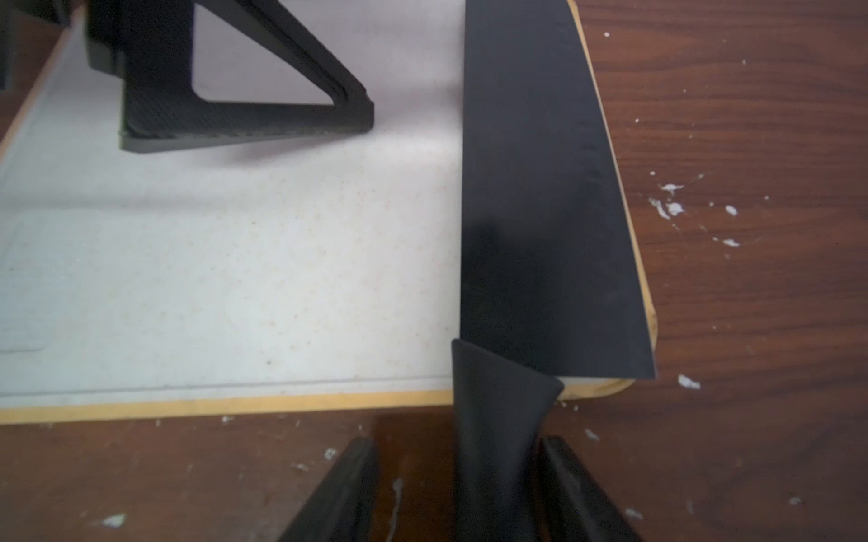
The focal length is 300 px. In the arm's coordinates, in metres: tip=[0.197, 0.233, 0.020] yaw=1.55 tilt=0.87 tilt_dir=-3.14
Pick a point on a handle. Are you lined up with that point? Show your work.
Handle: pixel (492, 422)
Where the gripper would land if lowered straight down: (444, 442)
Error right in the image ≈ 0.016 m
Error up in the image ≈ 0.006 m
Image right, in the arm's axes = (cos(yaw), sin(yaw)) = (cos(1.55), sin(1.55)) = (0.021, 1.000)
Image up, in the arm's axes = (-sin(yaw), cos(yaw)) = (-1.000, 0.021)
Move = error right × image right + error up × image up = 0.016 × (0.021, 1.000) + 0.006 × (-1.000, 0.021) = (-0.006, 0.016) m
Target = tip + move = (0.197, 0.233) + (-0.006, 0.016) = (0.191, 0.249) m
Distance to move = √((-0.006)² + 0.016²) = 0.017 m
Lined up (within 0.02 m)? 0.017 < 0.02, so yes
